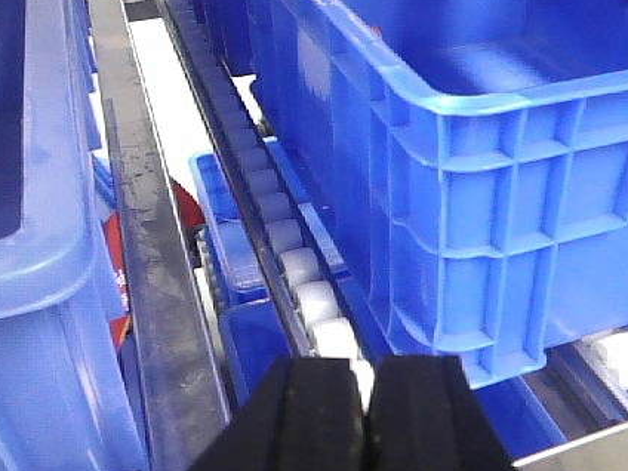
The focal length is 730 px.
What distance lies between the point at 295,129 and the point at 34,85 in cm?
27.1

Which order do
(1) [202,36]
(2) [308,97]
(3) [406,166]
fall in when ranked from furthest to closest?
(1) [202,36]
(2) [308,97]
(3) [406,166]

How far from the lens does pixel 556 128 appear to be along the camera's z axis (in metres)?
0.301

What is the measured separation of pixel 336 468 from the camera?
89 mm

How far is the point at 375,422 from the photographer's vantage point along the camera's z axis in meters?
0.097

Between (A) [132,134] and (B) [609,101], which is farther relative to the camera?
(A) [132,134]

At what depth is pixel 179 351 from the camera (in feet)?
1.302

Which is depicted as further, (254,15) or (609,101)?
(254,15)

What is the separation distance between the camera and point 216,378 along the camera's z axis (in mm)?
383

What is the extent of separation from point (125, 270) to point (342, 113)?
16.3 cm

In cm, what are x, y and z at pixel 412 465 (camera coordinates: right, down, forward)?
(1.2, 2.7, 8.8)

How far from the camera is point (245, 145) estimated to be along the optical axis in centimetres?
59.5

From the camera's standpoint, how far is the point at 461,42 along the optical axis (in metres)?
0.739

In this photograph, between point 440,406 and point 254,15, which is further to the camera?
point 254,15

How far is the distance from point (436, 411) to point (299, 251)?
397 mm

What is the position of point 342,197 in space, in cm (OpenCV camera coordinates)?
(1.8, -2.3, 44.8)

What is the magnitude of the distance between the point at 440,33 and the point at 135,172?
359 mm

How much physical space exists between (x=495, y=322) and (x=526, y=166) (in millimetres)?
86

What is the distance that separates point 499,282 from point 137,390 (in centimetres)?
18.8

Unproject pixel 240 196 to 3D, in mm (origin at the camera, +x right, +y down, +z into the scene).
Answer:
(-56, -30, 561)

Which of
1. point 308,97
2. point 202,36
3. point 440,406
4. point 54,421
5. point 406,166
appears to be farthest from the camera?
point 202,36

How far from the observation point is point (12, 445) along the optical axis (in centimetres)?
25.0

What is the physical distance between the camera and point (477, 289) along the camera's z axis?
351mm
